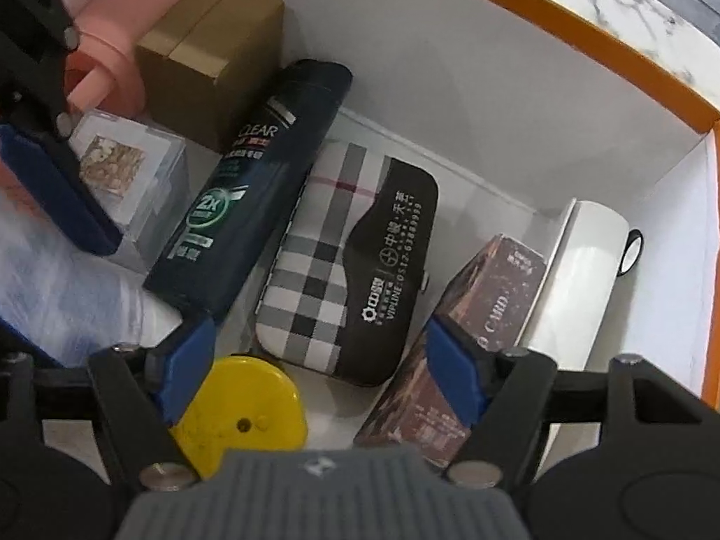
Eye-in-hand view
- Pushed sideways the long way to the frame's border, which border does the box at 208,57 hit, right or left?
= right
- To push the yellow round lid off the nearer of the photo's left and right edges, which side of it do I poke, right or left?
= right
